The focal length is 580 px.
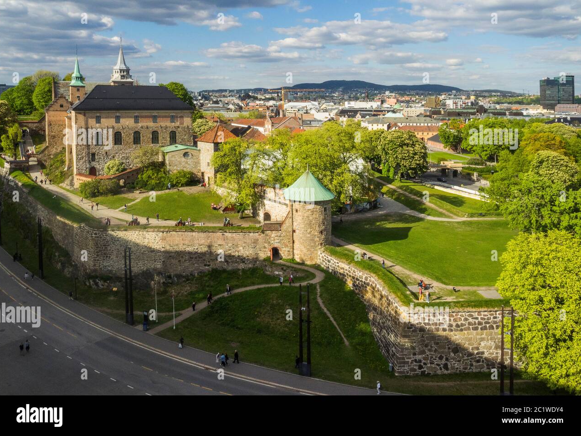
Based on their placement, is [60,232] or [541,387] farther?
[60,232]

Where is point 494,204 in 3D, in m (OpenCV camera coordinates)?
(20.44, -1.35, 58.18)

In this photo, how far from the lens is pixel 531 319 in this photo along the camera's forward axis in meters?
32.4

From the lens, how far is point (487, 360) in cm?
3686

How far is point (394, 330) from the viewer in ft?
122

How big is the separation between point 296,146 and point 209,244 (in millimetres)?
13380

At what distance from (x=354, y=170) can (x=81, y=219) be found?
28.0 metres

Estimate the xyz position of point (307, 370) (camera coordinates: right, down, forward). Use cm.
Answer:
(105, 945, 3603)

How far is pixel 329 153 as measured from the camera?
56567 millimetres

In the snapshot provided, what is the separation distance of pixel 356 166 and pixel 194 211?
17551 millimetres

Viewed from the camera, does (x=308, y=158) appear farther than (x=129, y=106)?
No

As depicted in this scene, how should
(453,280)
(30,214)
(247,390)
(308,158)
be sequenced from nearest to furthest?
(247,390) < (453,280) < (308,158) < (30,214)

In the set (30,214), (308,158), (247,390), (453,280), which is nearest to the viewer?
(247,390)

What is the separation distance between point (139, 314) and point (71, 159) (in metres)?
38.0

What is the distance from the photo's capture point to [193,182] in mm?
71736

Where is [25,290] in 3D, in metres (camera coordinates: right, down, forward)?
(-24.08, 6.56, 52.60)

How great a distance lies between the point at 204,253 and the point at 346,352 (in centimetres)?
1756

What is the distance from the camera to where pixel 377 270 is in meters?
41.6

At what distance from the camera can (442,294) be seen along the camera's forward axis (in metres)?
38.6

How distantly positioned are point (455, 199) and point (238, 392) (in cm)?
4738

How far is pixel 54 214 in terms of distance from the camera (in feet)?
202

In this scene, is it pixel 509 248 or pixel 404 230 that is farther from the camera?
pixel 404 230

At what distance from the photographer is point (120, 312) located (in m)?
47.7
